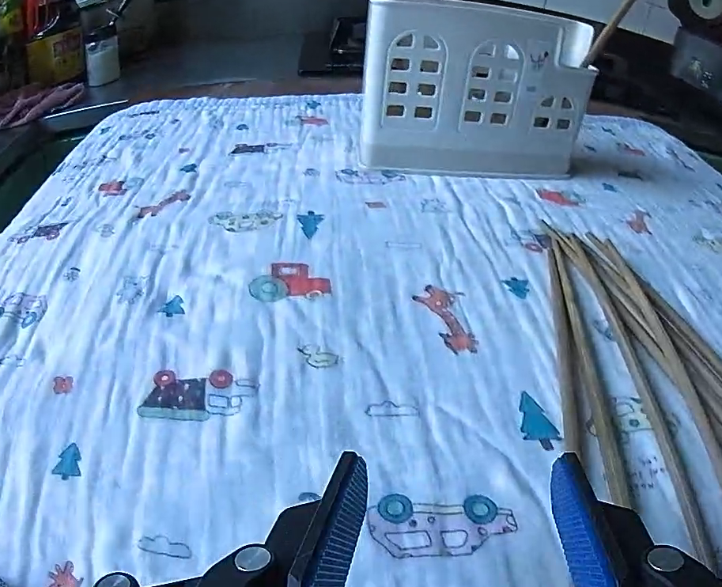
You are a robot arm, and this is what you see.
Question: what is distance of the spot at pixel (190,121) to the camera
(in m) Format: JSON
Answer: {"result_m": 0.505}

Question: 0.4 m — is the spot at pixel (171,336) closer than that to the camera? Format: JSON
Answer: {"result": true}

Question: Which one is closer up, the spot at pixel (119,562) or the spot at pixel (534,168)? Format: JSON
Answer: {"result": "spot at pixel (119,562)"}

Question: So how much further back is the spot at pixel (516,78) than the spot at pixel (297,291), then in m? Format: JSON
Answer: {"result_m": 0.079}

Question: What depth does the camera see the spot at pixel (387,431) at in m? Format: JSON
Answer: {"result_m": 0.198}

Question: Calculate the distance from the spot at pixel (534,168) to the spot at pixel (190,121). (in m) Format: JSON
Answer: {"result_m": 0.370}

